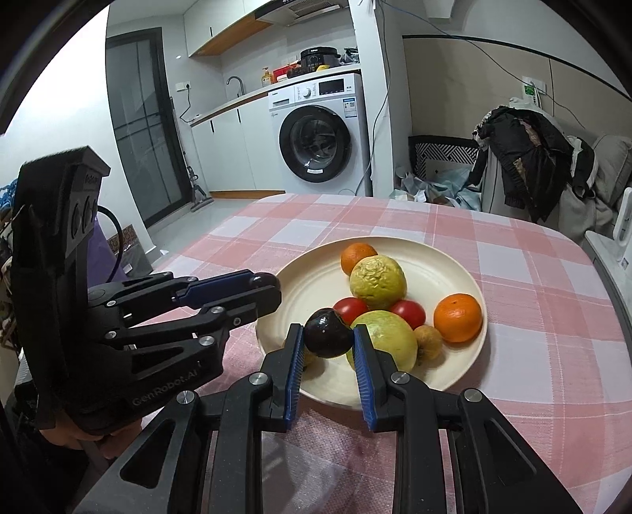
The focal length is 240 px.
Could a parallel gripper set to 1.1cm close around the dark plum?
no
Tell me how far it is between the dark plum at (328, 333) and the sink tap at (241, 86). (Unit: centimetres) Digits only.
296.7
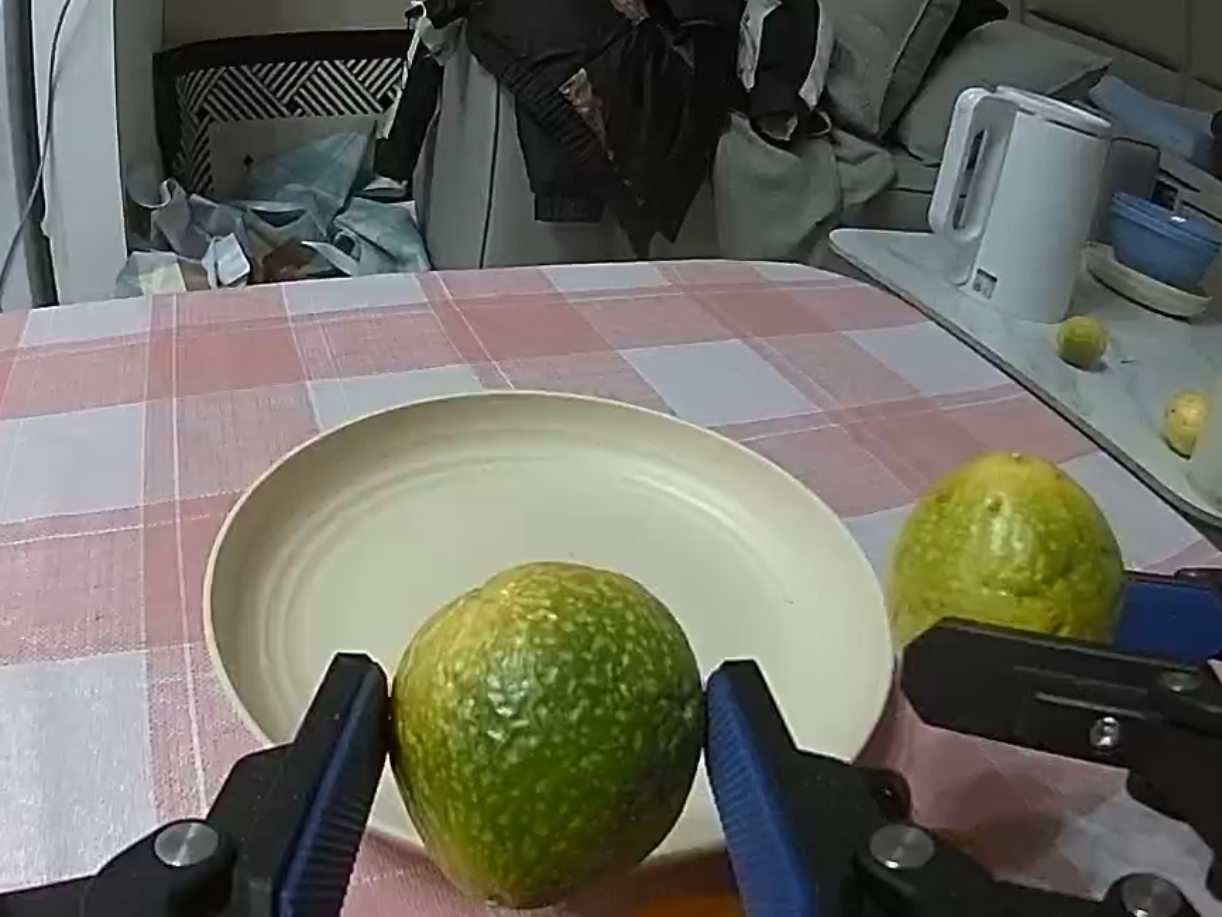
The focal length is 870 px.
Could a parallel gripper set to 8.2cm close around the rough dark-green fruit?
yes
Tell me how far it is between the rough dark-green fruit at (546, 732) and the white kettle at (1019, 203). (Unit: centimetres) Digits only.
84.3
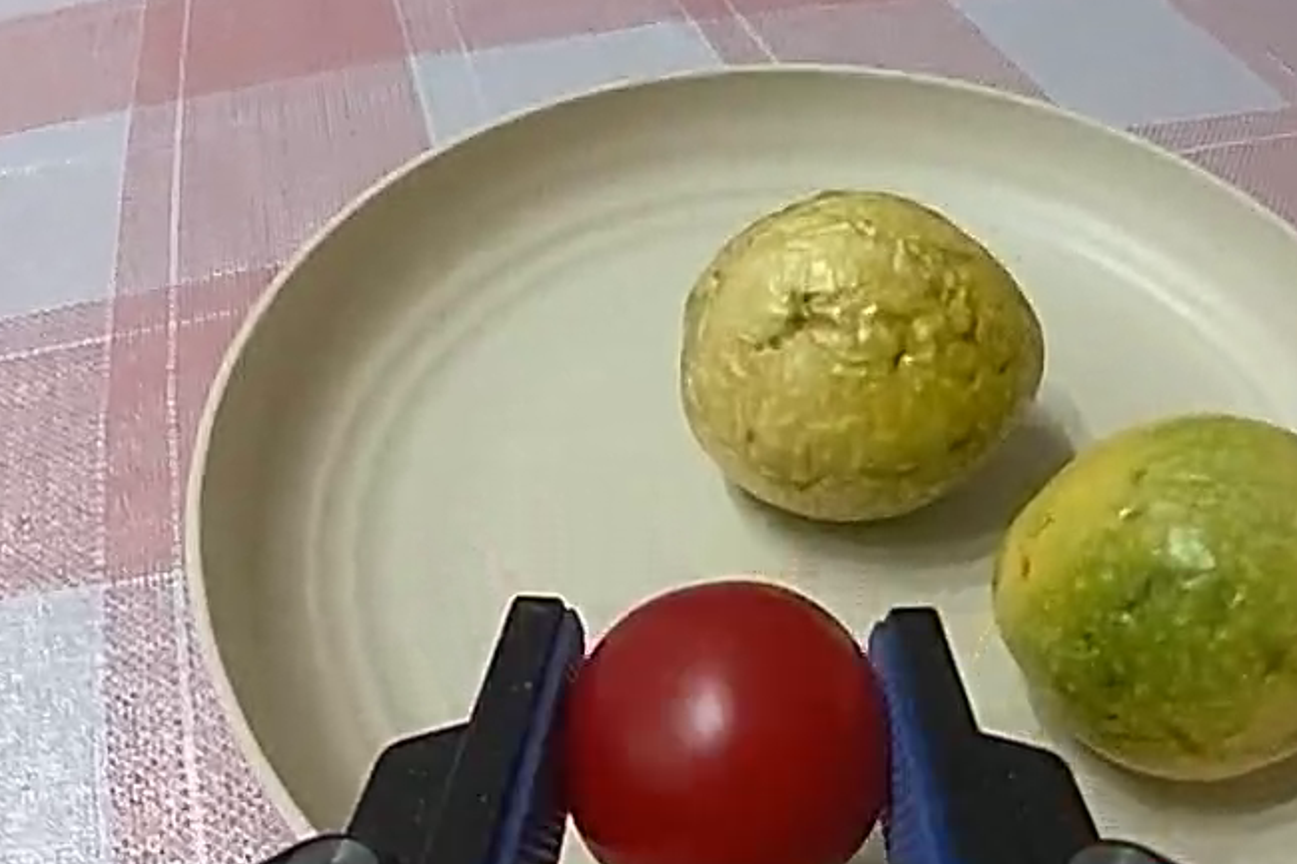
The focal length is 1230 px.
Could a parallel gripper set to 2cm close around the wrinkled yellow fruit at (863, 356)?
no
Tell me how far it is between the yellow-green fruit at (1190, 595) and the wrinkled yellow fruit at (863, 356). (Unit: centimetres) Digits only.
5.5
